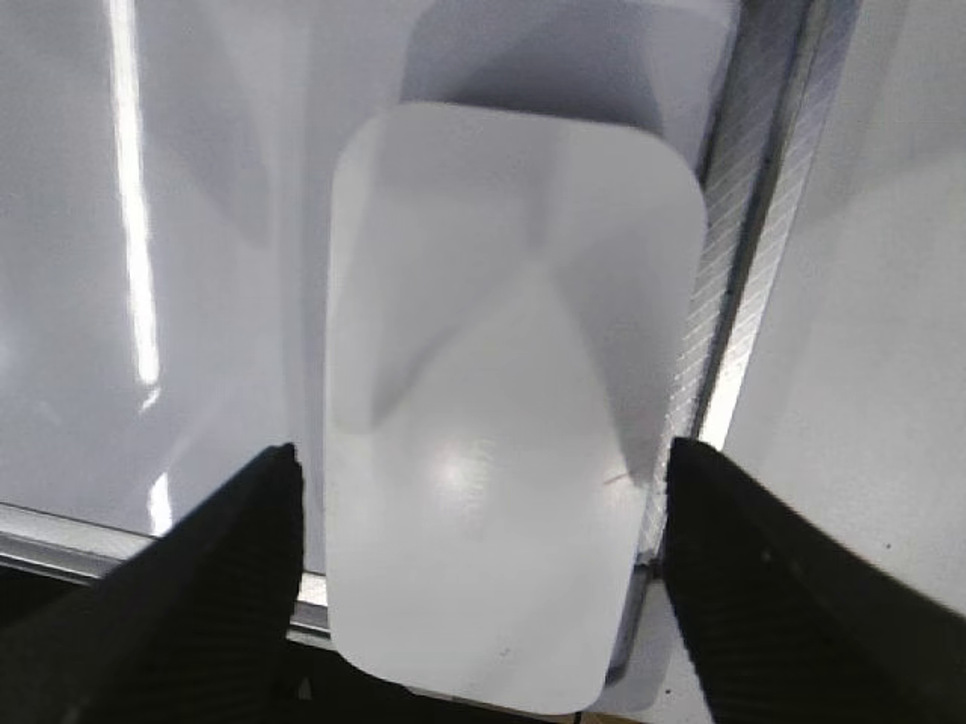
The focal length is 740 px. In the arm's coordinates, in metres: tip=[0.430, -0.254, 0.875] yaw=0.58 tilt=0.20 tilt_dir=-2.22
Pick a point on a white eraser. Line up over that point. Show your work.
White eraser: at (513, 377)
Going straight down, the gripper lands at: (492, 438)
Offset right in the picture ≈ 0.004 m
Offset up in the picture ≈ 0.011 m
Picture right, in the arm's axes = (cos(yaw), sin(yaw)) = (cos(0.58), sin(0.58)) = (0.836, 0.548)
Picture up, in the arm's axes = (-sin(yaw), cos(yaw)) = (-0.548, 0.836)
Move = offset right × picture right + offset up × picture up = 0.004 × (0.836, 0.548) + 0.011 × (-0.548, 0.836) = (-0.003, 0.011) m
New position = tip + move = (0.430, -0.254) + (-0.003, 0.011) = (0.427, -0.243) m
Length of the move = √((-0.003)² + 0.011²) = 0.011 m
Lined up already (within 0.02 m)? 0.011 < 0.02, so yes
